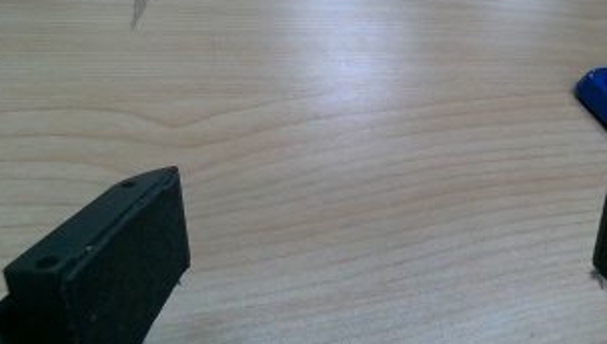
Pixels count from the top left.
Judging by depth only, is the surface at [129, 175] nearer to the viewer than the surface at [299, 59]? yes
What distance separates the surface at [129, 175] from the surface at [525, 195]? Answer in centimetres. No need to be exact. approx. 14 cm
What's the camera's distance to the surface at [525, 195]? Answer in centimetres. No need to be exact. approx. 15 cm
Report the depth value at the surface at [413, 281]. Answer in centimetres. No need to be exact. approx. 12 cm
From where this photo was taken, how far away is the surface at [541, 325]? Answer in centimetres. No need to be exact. approx. 12 cm
